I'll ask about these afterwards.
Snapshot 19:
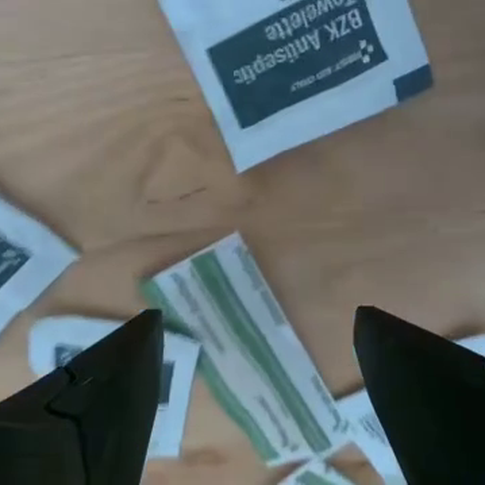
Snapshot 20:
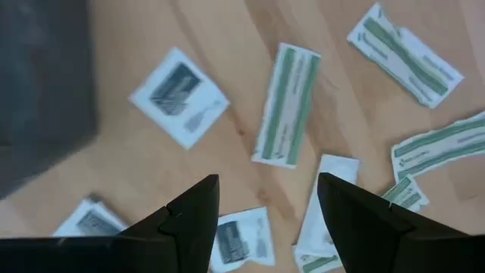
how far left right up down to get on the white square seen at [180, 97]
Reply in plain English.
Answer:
Before approaching the white square seen at [180, 97], the arm must first move 58 millimeters to the left and 22 millimeters up.
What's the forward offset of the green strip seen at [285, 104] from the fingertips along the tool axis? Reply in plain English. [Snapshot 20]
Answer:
Ignoring sideways offset, the green strip seen at [285, 104] is ahead of the fingertips along the tool axis by 88 millimeters.
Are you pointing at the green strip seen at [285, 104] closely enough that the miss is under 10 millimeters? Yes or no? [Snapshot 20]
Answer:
no
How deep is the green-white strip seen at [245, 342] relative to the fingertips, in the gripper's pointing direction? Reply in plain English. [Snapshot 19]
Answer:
Along the gripper's pointing direction, the green-white strip seen at [245, 342] lies ahead of the fingertips by 18 millimeters.
